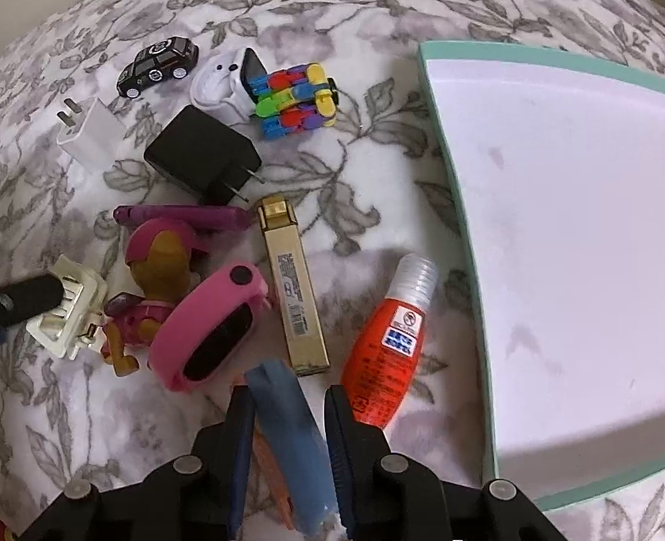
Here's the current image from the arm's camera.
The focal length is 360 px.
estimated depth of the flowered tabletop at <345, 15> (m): 0.23
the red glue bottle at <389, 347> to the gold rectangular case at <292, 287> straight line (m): 0.05
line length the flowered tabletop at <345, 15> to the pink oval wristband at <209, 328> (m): 0.25
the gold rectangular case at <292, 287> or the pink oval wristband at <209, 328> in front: pink oval wristband
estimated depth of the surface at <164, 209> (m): 0.17
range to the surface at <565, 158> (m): 0.17
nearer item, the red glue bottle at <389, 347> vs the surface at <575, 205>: red glue bottle at <389, 347>
